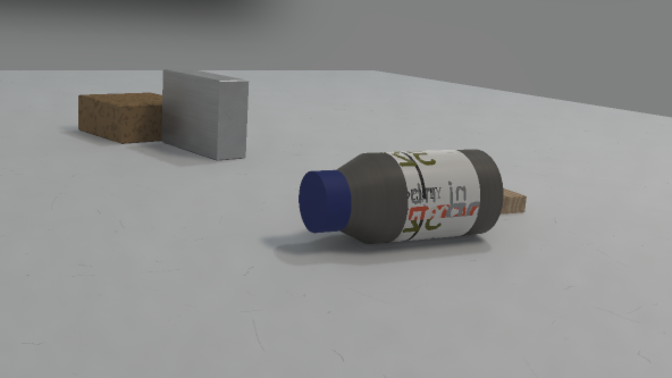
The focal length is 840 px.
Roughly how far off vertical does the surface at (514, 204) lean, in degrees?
0°
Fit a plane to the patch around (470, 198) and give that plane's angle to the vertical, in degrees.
7°
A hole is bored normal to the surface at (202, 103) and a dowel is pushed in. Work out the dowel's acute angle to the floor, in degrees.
0°
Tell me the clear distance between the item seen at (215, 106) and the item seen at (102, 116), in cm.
0.6 cm
